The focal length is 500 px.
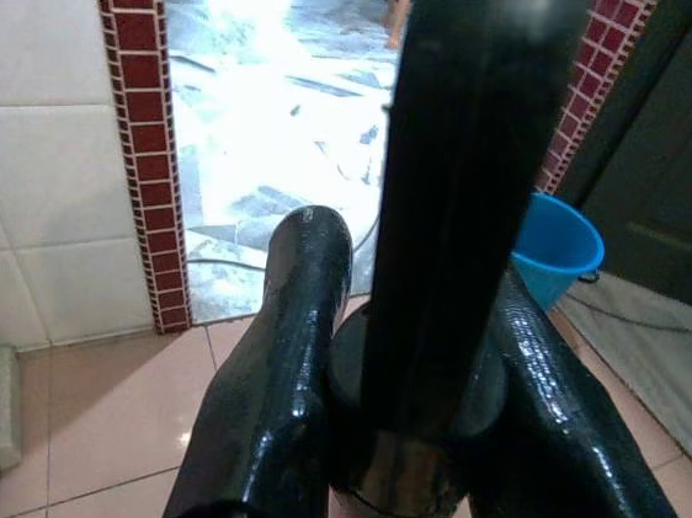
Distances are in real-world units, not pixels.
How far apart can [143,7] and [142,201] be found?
0.959ft

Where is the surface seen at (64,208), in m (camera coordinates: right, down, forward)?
(-0.433, -0.078, 0.774)

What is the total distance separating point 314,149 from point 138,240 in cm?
83.0

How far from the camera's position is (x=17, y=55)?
609 millimetres

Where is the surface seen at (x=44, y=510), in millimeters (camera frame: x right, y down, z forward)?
(-459, 383, 778)

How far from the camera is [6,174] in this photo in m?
0.710

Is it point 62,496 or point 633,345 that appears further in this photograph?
point 633,345

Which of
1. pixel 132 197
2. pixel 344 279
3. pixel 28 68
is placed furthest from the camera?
pixel 132 197

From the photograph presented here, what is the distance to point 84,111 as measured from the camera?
0.680 meters

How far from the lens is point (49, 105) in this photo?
66.0cm

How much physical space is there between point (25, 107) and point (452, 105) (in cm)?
76.0

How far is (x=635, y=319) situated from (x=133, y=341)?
1.180 metres

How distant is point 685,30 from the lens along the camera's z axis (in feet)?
3.150

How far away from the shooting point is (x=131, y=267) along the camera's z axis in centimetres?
88.6

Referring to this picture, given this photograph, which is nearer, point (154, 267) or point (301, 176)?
point (154, 267)

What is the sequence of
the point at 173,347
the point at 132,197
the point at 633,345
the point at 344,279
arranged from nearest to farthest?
the point at 344,279 → the point at 132,197 → the point at 173,347 → the point at 633,345

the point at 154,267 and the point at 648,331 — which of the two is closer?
the point at 154,267

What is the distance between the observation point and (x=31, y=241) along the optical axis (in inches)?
31.48

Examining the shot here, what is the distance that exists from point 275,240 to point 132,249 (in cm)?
83.6

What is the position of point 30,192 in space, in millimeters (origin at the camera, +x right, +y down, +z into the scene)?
(-465, -98, 741)

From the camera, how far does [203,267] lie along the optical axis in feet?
3.791

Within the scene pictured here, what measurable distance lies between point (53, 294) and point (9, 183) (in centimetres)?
23.5

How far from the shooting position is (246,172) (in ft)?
4.727
